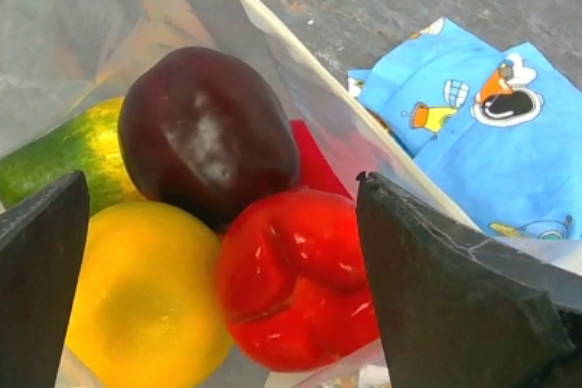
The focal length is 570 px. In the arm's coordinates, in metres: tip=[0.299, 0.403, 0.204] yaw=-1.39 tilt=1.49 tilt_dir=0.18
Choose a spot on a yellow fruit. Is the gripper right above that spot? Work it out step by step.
Yellow fruit: at (146, 329)
Going straight down, the gripper lands at: (221, 252)
Gap right in the picture ≈ -0.026 m
Gap up in the picture ≈ -0.022 m
Picture right, in the arm's axes = (cos(yaw), sin(yaw)) = (cos(-1.39), sin(-1.39)) = (0.180, -0.984)
Picture up, in the arm's axes = (-sin(yaw), cos(yaw)) = (0.984, 0.180)
Move = gap right × picture right + gap up × picture up = -0.026 × (0.180, -0.984) + (-0.022) × (0.984, 0.180) = (-0.026, 0.022) m
Target = tip + move = (0.299, 0.403) + (-0.026, 0.022) = (0.273, 0.425) m
Distance to move = √((-0.026)² + 0.022²) = 0.034 m
Lined up (within 0.02 m)? 0.034 ≥ 0.02, so no
